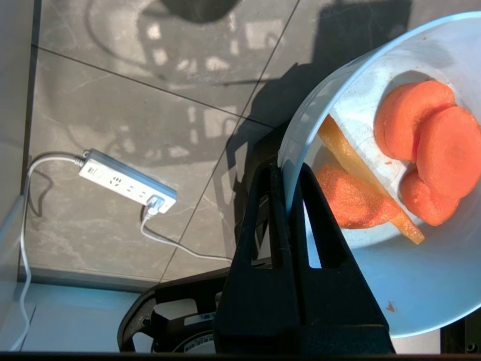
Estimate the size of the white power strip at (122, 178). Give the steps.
Real size ≈ 20.3 cm
Edge pixels: (84, 161), (174, 202)
Size in pixels = sqrt((174 - 84)^2 + (202 - 161)^2) = 99 px
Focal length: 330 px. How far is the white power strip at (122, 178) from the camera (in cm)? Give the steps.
Depth = focal length * real size / size in pixels = 330 * 20.3 / 99 = 67.7 cm
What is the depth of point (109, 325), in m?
0.871
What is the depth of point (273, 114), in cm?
67.3
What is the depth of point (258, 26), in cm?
55.2
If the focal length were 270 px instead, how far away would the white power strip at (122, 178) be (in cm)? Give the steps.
Depth = focal length * real size / size in pixels = 270 * 20.3 / 99 = 55.4 cm
